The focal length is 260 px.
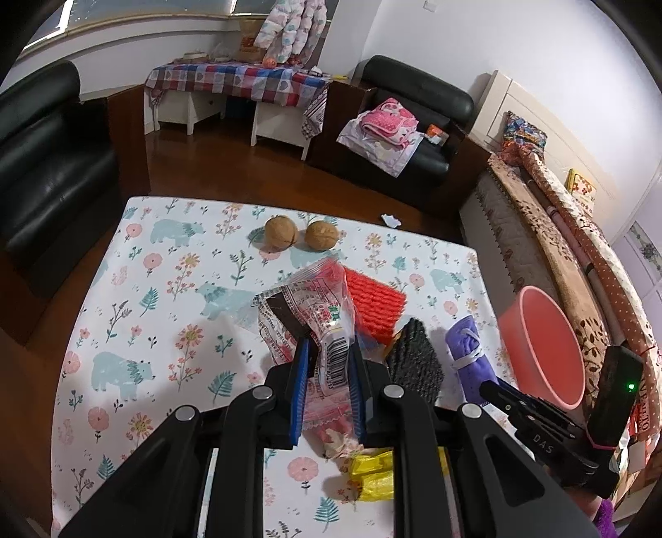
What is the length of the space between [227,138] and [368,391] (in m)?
1.862

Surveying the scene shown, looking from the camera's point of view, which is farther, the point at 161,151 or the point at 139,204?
the point at 161,151

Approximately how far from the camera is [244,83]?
106.8cm

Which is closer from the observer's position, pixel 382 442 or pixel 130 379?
pixel 382 442

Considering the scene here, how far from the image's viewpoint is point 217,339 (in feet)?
0.668

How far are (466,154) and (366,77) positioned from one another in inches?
35.31

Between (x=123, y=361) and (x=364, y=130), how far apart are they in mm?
1321

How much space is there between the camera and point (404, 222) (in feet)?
4.269

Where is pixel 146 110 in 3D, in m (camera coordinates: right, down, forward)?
(-1.333, -1.250, 1.185)

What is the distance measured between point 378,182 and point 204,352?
1364mm

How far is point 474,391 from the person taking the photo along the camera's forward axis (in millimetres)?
209

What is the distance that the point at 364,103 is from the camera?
44.16 inches

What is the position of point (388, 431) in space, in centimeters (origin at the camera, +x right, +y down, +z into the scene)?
(1.7, 4.3, 6.3)

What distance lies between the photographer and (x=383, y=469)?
15.5cm

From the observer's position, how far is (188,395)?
0.167 meters

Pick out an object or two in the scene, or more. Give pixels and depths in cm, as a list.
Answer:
- table (166, 331): 19.1 cm
- crinkled plastic snack wrapper (315, 315): 11.7 cm
- yellow scrap (372, 476): 14.4 cm

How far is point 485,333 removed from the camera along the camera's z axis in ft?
0.959

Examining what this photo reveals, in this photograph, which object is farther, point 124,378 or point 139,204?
point 139,204
